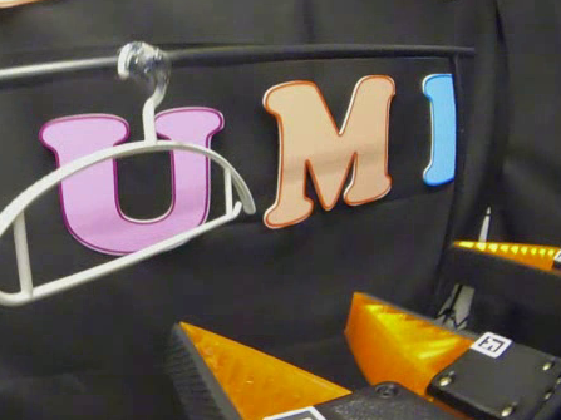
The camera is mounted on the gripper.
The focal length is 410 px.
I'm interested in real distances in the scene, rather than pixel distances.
Give me the direct distance from the spot at (16, 45) to the spot at (320, 53).

distance from the spot at (16, 45) to the spot at (320, 53) is roughly 47.5 centimeters

Check if the spot at (101, 390) is closer to camera than the spot at (320, 53). Return a boolean.

False

How far into the scene is the spot at (112, 220), counting from the camera?

From the viewpoint of this photo, the spot at (112, 220) is 62.1 centimeters away.

Find the real distance, not the image one, between the spot at (101, 390) and the spot at (259, 299).

A string stretched from the spot at (101, 390) to the spot at (259, 299) would measure 36.4 centimeters.

The spot at (256, 38) and the spot at (266, 102): distance?

The distance of the spot at (256, 38) from the spot at (266, 102) is about 13.5 centimeters.

How far back from the lens is the spot at (259, 299)?

The scene depth at the spot at (259, 299) is 78.0 centimeters.

Depth check: which is nearer the camera, the spot at (266, 102) or the spot at (16, 45)?

Between the spot at (266, 102) and the spot at (16, 45), the one closer to the camera is the spot at (16, 45).

